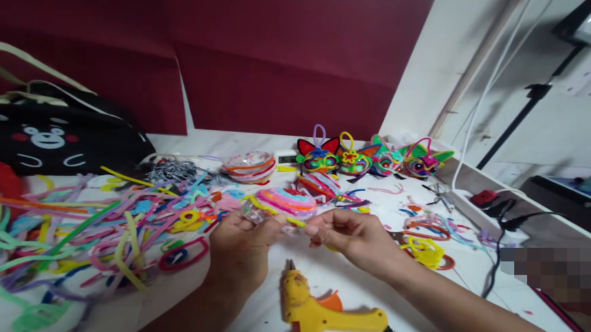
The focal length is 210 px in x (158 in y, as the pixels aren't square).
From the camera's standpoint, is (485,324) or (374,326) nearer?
(485,324)

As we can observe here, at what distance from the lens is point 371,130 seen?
0.65m

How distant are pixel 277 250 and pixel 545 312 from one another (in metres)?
0.39

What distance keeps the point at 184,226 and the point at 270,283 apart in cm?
17.2

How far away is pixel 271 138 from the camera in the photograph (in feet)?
2.05

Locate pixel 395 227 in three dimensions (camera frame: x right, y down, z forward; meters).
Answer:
(0.192, 0.155, 0.368)

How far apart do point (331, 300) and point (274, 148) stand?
1.564 ft

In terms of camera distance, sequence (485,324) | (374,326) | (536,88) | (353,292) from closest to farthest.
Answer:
(485,324), (374,326), (353,292), (536,88)

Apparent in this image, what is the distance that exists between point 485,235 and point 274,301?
40.1 cm

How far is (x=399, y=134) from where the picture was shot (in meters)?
0.62

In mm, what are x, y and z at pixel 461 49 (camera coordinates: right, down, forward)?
(397, -365, 508)

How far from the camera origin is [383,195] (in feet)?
1.56

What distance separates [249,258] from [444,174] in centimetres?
60.2

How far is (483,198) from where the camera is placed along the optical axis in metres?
0.39

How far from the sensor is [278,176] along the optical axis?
1.807ft

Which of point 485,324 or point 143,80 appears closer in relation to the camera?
point 485,324

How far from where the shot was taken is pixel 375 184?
1.722 ft

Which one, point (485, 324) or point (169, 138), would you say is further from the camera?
point (169, 138)

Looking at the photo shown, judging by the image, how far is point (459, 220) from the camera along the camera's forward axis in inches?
15.52

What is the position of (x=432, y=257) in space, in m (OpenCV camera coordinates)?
(0.206, 0.182, 0.275)

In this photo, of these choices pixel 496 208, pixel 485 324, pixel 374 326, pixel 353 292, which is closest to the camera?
pixel 485 324

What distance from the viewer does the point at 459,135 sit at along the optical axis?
59.2 cm

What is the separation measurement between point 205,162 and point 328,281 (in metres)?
0.50
